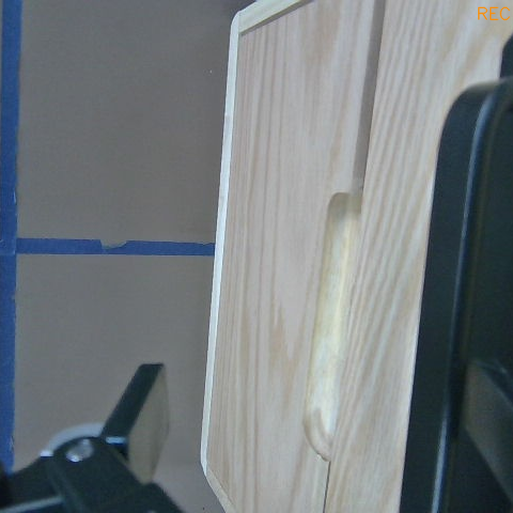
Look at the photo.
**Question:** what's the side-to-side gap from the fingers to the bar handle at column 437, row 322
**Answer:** That's 3.3 centimetres right.

